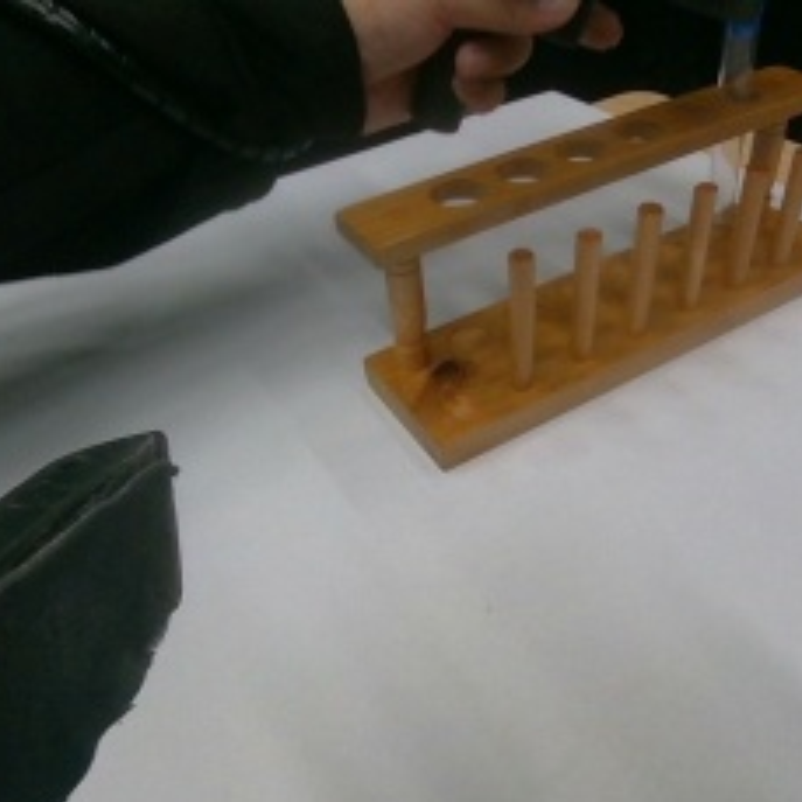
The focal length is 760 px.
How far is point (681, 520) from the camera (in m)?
0.272
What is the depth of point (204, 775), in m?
0.214
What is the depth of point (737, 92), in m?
0.339
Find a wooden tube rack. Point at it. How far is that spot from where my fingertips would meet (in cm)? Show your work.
Where the fingertips would meet: at (528, 464), depth ≈ 11.2 cm
Wooden tube rack: at (478, 376), depth ≈ 31.7 cm
Forward = object depth - fingertip depth = 31.7 - 11.2 = 20.5 cm
Right of the fingertips ≈ -0.5 cm
Down from the fingertips ≈ -2.4 cm
Total distance = √(forward² + right² + down²) = √(20.5² + (-0.5)² + (-2.4)²) = 20.6 cm
